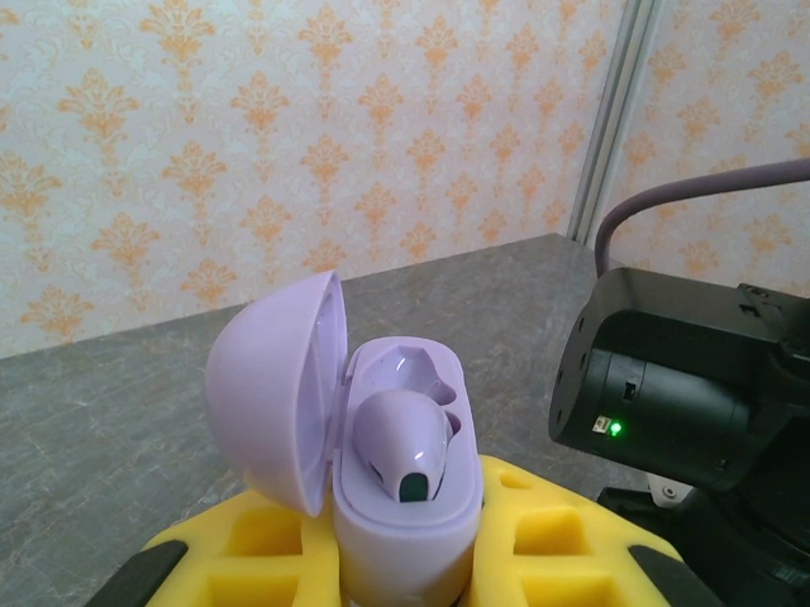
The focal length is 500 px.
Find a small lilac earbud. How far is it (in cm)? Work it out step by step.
Location: (403, 443)
Edge pixels: (391, 498), (407, 390)
Apparent size = √((407 - 391)² + (498 - 390)²) = 109 px
Physical size ≈ 1.4 cm
Depth = focal length · physical size / apparent size = 500 · 1.4 / 109 = 6.4 cm
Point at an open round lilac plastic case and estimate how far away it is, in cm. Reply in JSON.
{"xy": [409, 530], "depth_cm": 5.8}
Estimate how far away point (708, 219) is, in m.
0.714
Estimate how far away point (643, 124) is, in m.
0.760
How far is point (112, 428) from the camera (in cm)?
40.2
